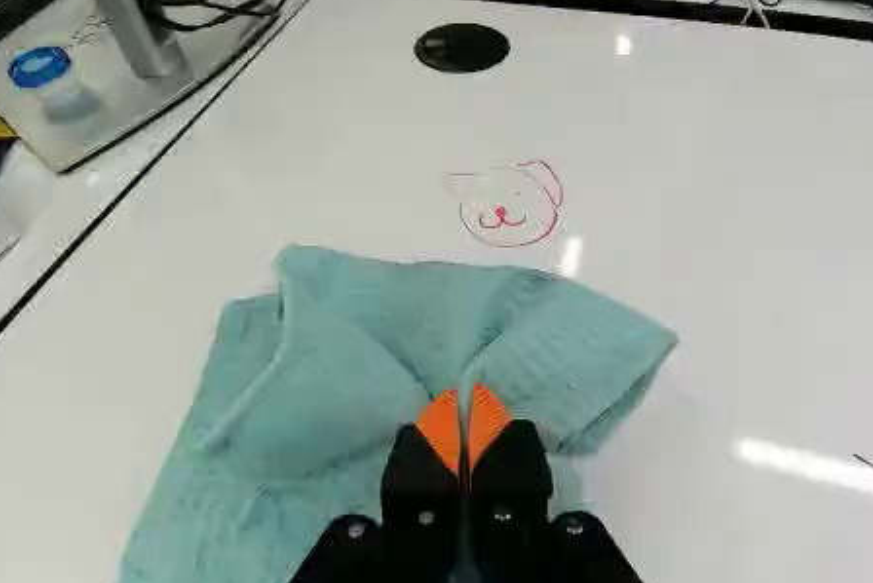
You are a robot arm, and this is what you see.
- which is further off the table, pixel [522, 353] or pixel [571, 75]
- Pixel [522, 353] is higher.
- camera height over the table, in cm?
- The camera is at 21.9 centimeters.
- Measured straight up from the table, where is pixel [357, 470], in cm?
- It's 2.8 centimeters up.
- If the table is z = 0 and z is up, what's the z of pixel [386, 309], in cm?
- Its height is 3.2 centimeters.
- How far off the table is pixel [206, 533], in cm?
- It's 1.7 centimeters up.
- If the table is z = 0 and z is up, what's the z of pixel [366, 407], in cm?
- Its height is 3.8 centimeters.
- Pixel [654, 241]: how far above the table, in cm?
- It's 0.0 centimeters up.
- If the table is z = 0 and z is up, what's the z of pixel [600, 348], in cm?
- Its height is 3.6 centimeters.
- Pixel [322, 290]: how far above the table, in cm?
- Its height is 2.9 centimeters.
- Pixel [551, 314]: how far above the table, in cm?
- Its height is 3.8 centimeters.
